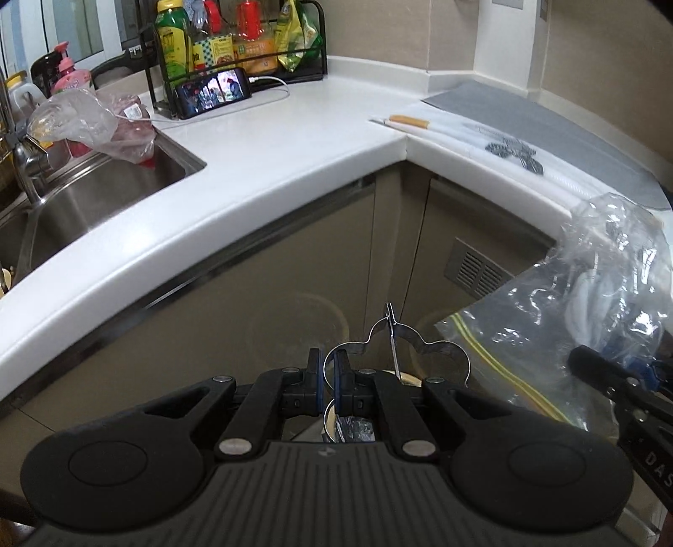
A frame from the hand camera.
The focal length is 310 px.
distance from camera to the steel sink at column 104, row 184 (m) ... 0.497
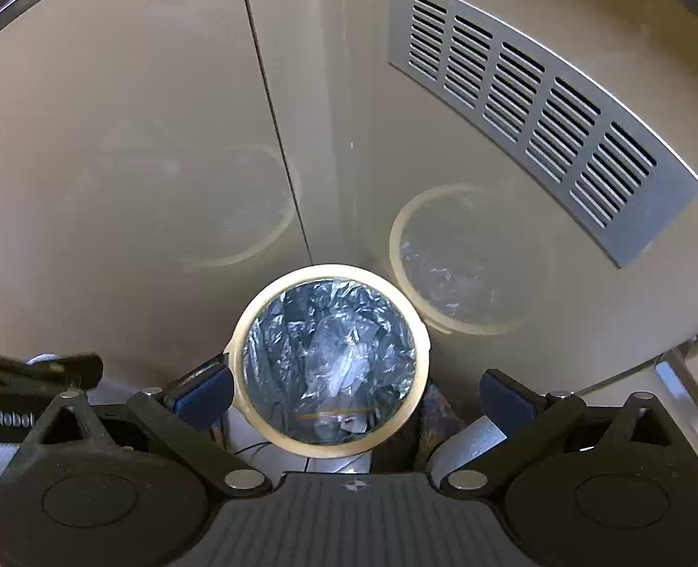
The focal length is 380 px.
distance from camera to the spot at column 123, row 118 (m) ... 0.276
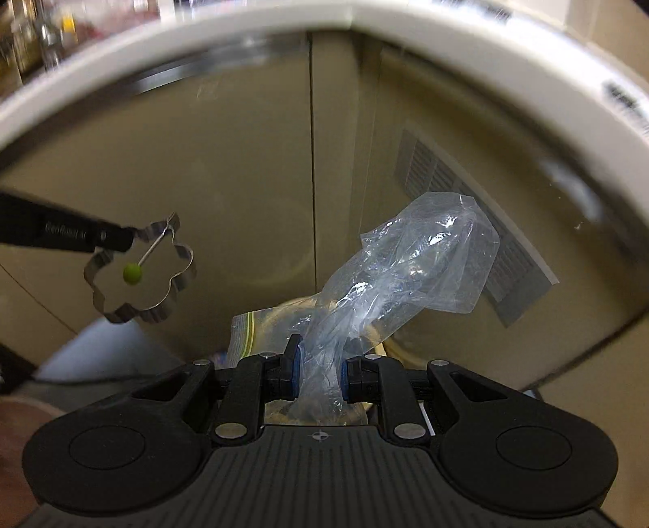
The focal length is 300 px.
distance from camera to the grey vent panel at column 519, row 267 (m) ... 0.223
